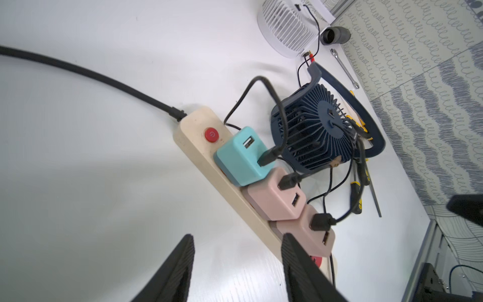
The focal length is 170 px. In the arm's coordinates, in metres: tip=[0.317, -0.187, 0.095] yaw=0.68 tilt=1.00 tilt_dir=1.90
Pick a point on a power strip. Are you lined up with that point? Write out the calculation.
Power strip: pixel (193, 132)
Spot straight below the gripper: (194, 239)
Error right in the image ≈ -0.020 m
Error up in the image ≈ 0.091 m
Image right, in the arm's axes = (cos(yaw), sin(yaw)) = (cos(0.68), sin(0.68)) = (0.778, 0.629)
Image up, in the arm's axes = (-sin(yaw), cos(yaw)) = (-0.629, 0.778)
Move = error right · image right + error up · image up = -0.020 · (0.778, 0.629) + 0.091 · (-0.629, 0.778) = (-0.073, 0.058) m
Target = tip + move = (0.317, -0.187) + (-0.073, 0.058) = (0.244, -0.129) m
Length of the move = √((-0.073)² + 0.058²) = 0.093 m
Lined up (within 0.02 m)? 0.093 ≥ 0.02, so no
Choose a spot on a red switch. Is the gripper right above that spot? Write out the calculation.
Red switch: pixel (212, 135)
Spot straight below the gripper: (194, 239)
Error right in the image ≈ -0.001 m
Error up in the image ≈ 0.092 m
Image right, in the arm's axes = (cos(yaw), sin(yaw)) = (cos(0.68), sin(0.68)) = (0.778, 0.629)
Image up, in the arm's axes = (-sin(yaw), cos(yaw)) = (-0.629, 0.778)
Move = error right · image right + error up · image up = -0.001 · (0.778, 0.629) + 0.092 · (-0.629, 0.778) = (-0.059, 0.071) m
Target = tip + move = (0.317, -0.187) + (-0.059, 0.071) = (0.258, -0.116) m
Length of the move = √((-0.059)² + 0.071²) = 0.092 m
Lined up (within 0.02 m)? 0.092 ≥ 0.02, so no
